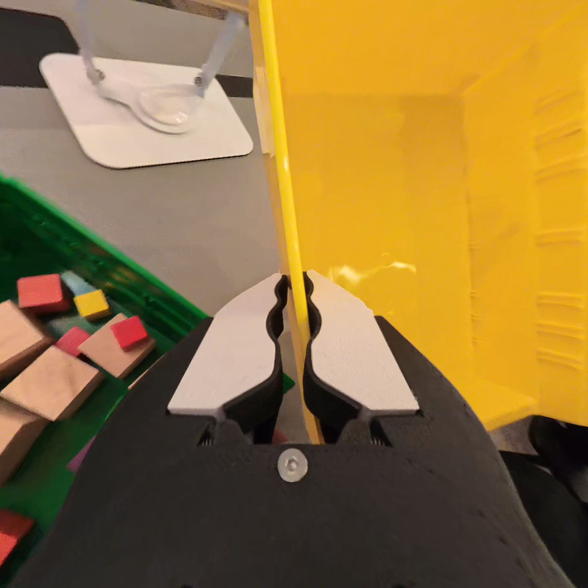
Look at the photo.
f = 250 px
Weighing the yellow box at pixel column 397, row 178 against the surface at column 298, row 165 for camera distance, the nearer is the surface at column 298, row 165.
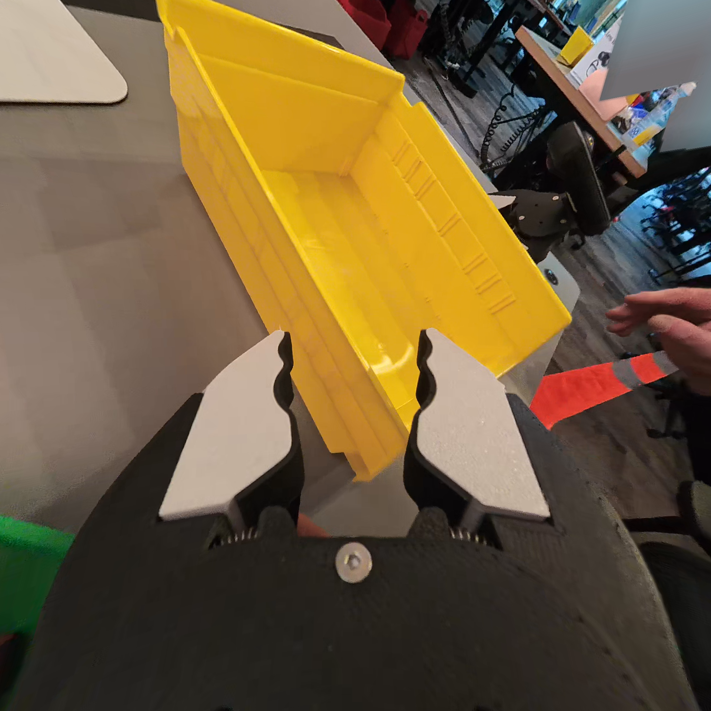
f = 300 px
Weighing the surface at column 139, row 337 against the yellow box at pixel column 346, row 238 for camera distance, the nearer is the surface at column 139, row 337.
